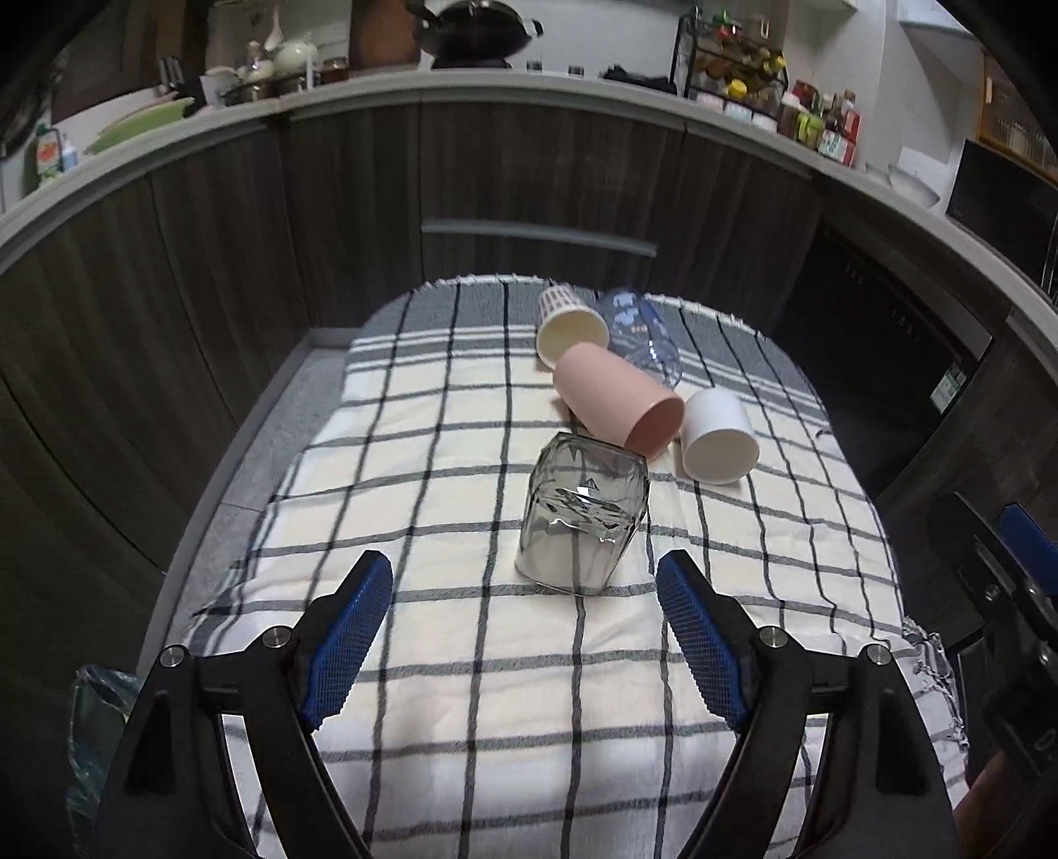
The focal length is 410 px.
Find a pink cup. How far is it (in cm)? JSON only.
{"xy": [622, 407], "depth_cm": 29.3}
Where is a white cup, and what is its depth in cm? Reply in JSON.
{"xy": [721, 451], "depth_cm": 30.0}
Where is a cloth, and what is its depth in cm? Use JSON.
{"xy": [512, 717], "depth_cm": 19.5}
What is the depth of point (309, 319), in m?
1.065
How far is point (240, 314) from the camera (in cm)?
73.2
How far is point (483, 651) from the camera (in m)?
0.221
